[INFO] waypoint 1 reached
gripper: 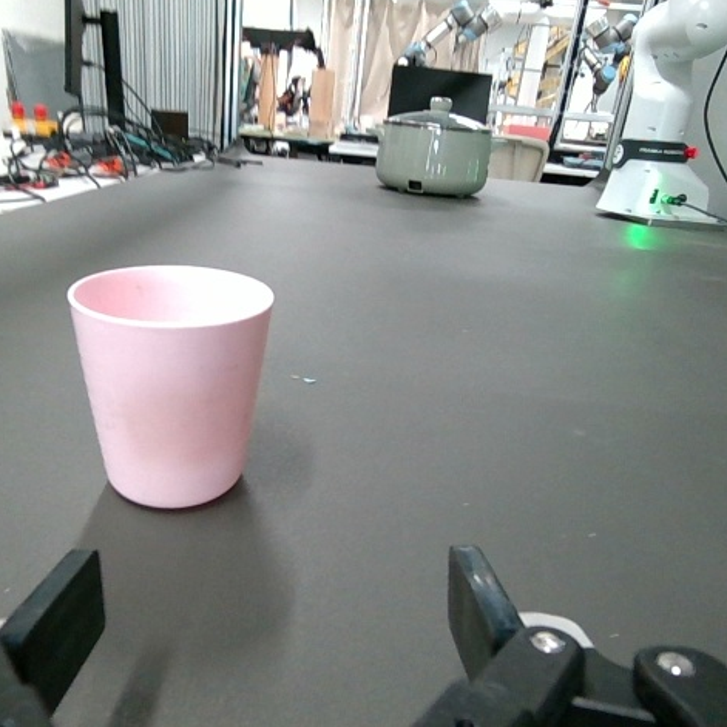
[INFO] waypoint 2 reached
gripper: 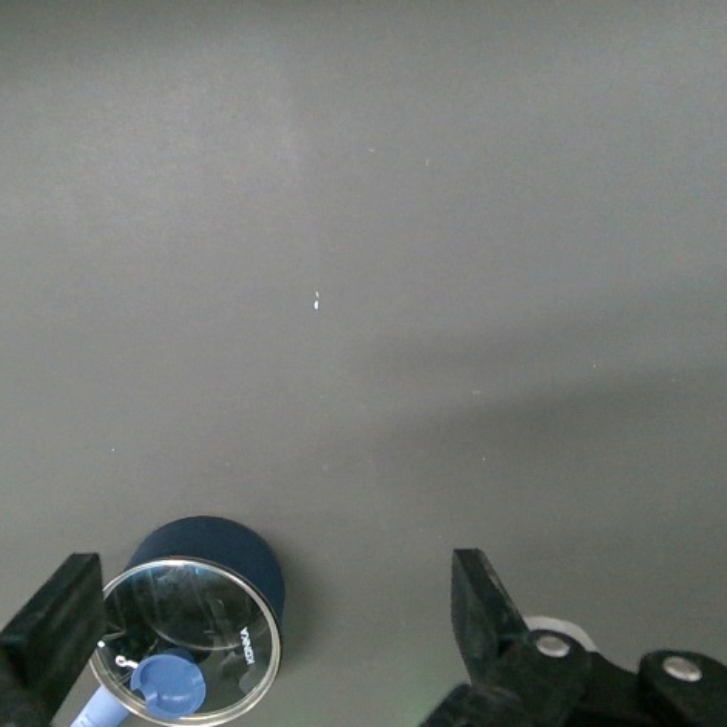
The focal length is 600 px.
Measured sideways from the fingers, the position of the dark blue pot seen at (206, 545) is 89 millimetres left.
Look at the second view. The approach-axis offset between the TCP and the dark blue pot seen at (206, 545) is 359 millimetres.
